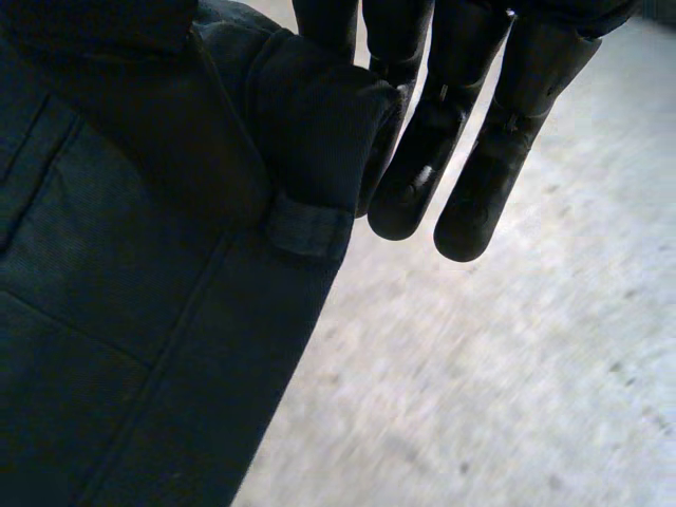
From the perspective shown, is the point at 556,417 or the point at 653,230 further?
the point at 653,230

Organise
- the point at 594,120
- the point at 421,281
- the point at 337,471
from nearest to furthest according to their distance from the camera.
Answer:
the point at 337,471
the point at 421,281
the point at 594,120

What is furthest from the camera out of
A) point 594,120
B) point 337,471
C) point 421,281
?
point 594,120

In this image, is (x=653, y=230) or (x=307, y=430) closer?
(x=307, y=430)

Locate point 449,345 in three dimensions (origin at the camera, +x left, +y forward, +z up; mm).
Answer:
(-156, 564, -130)

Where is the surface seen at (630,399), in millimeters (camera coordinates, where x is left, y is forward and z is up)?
(-392, 546, -199)

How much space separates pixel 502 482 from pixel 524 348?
0.176 metres

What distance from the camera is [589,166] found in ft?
2.512

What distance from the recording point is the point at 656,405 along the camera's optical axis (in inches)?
21.47

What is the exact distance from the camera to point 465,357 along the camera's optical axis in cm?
55.7

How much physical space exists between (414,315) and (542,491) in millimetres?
253

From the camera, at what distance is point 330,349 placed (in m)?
0.548

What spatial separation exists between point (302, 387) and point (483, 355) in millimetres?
246

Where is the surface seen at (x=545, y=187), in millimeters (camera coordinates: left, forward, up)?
(-372, 730, 110)

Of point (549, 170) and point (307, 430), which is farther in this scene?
point (549, 170)

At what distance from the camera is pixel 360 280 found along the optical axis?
1.984ft

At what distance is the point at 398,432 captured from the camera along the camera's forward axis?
50.2 centimetres

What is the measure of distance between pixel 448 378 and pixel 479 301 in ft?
0.418

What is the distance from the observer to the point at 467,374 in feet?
1.790

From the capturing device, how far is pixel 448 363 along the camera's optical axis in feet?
1.807

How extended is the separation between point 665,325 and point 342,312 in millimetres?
479

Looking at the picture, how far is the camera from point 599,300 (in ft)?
2.034

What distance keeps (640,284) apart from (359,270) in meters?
0.440
